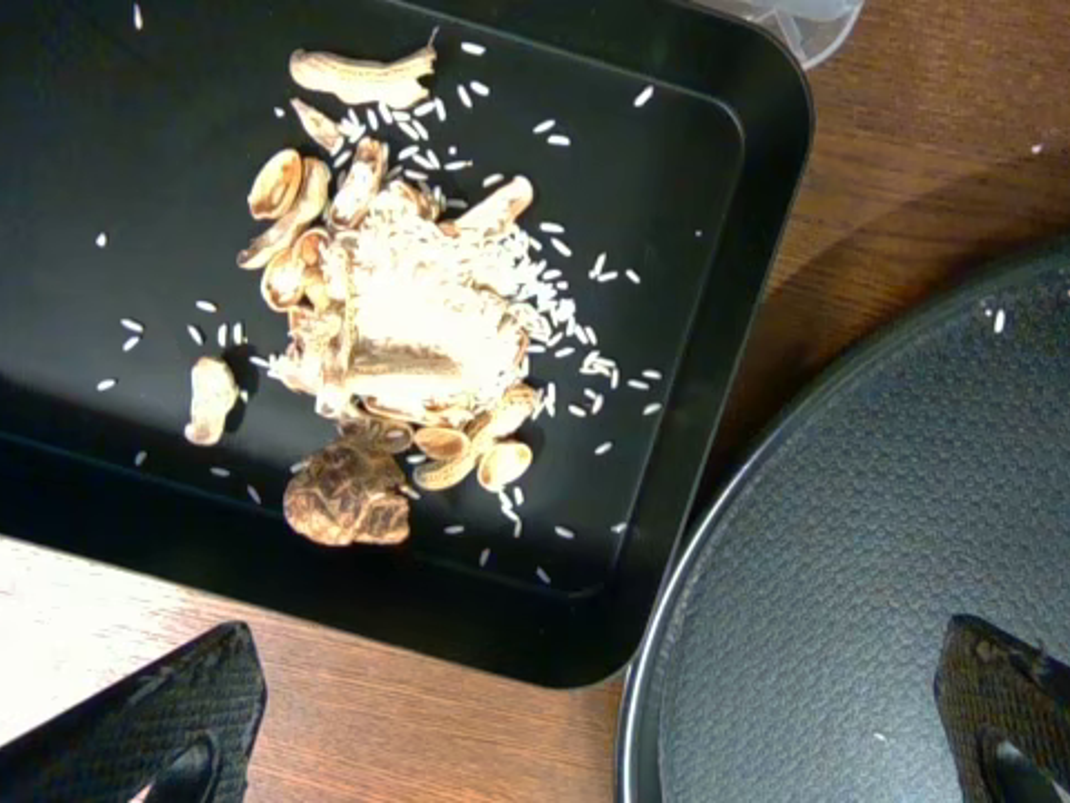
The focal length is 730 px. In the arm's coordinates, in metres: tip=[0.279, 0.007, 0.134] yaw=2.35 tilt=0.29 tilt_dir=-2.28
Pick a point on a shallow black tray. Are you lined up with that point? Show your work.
Shallow black tray: pixel (25, 293)
Spot straight below the gripper: (614, 434)
Error right in the picture ≈ -0.190 m
Error up in the picture ≈ 0.044 m
Picture right, in the arm's axes = (cos(yaw), sin(yaw)) = (cos(2.35), sin(2.35)) = (-0.703, 0.711)
Picture up, in the arm's axes = (-sin(yaw), cos(yaw)) = (-0.711, -0.703)
Move = error right * picture right + error up * picture up = -0.190 * (-0.703, 0.711) + 0.044 * (-0.711, -0.703) = (0.102, -0.166) m
Goal = tip + move = (0.279, 0.007) + (0.102, -0.166) = (0.381, -0.159) m
Distance to move = sqrt(0.102^2 + (-0.166)^2) = 0.195 m
Lined up (within 0.02 m)? 0.195 >= 0.02, so no
